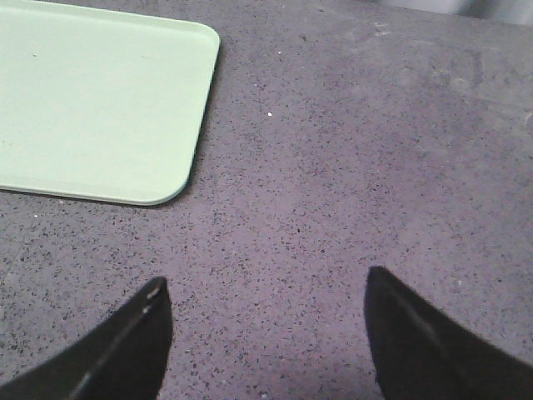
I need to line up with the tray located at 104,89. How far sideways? left by 6.8 inches
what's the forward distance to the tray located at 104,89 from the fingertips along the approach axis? 13.4 inches
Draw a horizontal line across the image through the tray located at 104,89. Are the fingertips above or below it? below
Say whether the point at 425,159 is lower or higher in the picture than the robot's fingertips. higher
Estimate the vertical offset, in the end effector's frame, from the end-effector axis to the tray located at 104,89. up by 0.7 inches
